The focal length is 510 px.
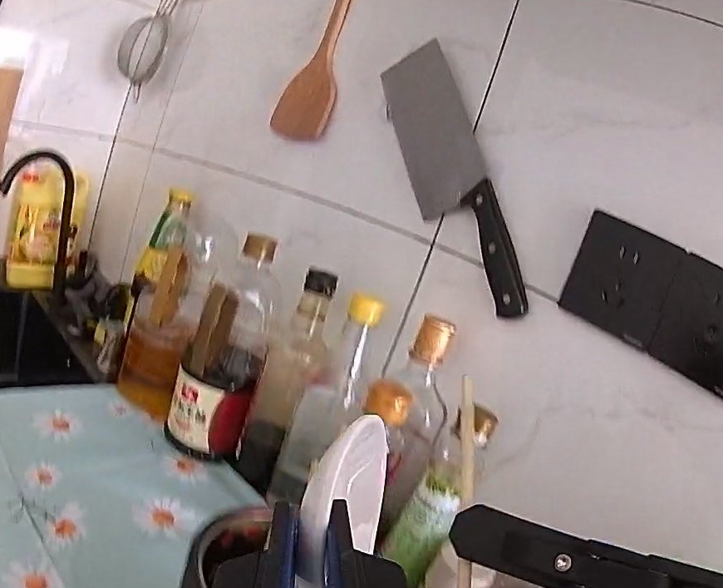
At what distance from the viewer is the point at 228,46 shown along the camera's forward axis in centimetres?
73.9

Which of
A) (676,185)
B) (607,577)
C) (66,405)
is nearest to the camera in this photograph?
(607,577)

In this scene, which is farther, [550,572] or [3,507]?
[3,507]

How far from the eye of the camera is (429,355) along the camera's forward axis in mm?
438

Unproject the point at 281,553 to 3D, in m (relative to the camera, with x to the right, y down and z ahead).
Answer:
(-0.015, 0.051, 0.091)

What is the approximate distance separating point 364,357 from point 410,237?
0.425 ft

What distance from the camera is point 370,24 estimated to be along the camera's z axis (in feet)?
1.851

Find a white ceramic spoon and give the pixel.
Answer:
(349, 473)

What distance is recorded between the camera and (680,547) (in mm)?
323

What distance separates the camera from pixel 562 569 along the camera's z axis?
129mm

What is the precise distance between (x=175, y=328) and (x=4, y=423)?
0.785 ft

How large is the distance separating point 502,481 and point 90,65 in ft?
3.362

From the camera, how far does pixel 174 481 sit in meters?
0.493

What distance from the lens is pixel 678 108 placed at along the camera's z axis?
356mm

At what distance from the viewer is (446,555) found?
1.256 ft

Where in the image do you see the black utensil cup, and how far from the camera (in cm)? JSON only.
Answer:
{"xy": [227, 541], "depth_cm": 24.2}

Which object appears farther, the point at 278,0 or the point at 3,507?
the point at 278,0

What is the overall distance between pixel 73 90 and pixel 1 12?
0.791 ft

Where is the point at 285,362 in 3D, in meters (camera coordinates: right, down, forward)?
(-0.077, 0.069, 0.516)
